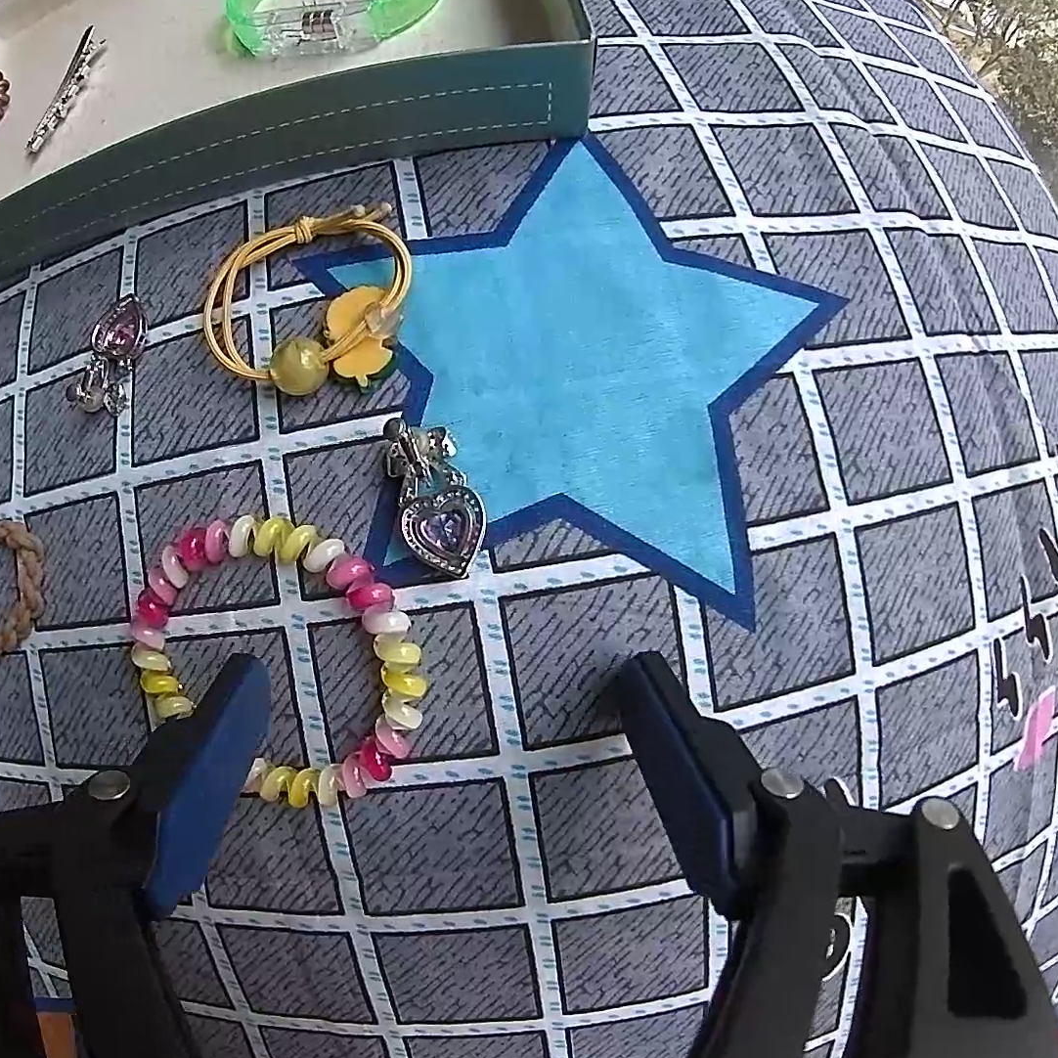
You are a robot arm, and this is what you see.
- If your eyes travel down the frame, which of the heart pendant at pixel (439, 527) or the silver hair clip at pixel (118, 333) is the final one they meet?
- The heart pendant.
- If the picture were gradually cropped from its right side, which of the heart pendant or the silver hair clip would survive longer?
- The silver hair clip.
- Printed on a clear overhead transparency and flipped over, which side of the silver hair clip would the heart pendant show up on, right or left?
- Left.
